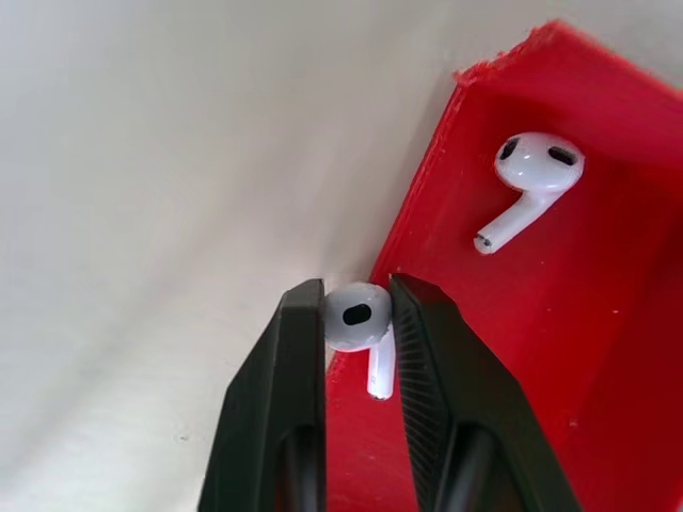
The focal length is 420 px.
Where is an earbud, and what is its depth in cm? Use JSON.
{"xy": [539, 164], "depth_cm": 9.8}
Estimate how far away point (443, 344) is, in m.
0.068
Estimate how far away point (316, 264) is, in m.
0.114
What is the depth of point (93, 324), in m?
0.113
